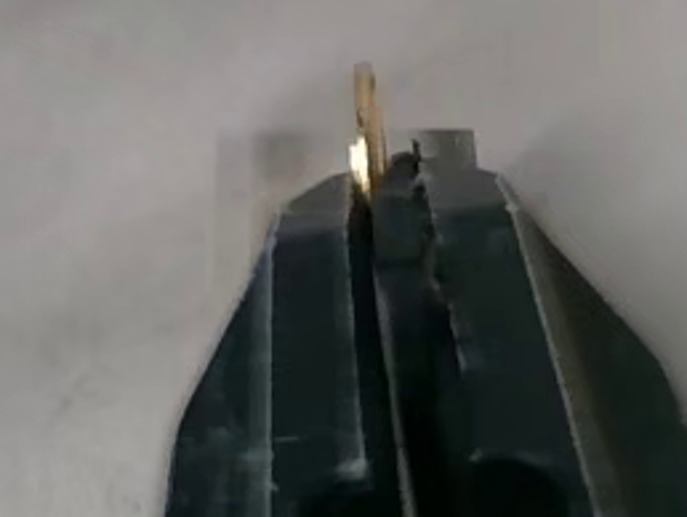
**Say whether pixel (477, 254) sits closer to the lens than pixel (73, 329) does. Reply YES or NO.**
YES

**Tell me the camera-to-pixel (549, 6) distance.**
Somewhere near 14 centimeters.

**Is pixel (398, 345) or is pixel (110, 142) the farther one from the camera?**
It's pixel (110, 142).

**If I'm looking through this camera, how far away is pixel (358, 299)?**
It's roughly 8 centimeters from the lens.

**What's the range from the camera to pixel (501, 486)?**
Close to 6 centimeters.

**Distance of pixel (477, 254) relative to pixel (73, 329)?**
The distance is about 6 centimeters.

